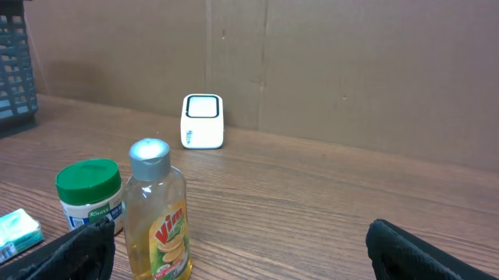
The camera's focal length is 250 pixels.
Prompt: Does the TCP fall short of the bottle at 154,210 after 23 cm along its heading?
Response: no

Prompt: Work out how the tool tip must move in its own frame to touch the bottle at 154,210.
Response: left 7.9 cm / down 7.3 cm / forward 9.7 cm

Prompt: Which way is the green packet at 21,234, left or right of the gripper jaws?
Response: left

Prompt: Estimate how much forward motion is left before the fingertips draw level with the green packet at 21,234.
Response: 14.1 cm

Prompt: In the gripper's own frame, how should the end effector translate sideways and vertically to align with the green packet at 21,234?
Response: left 25.9 cm / down 14.7 cm

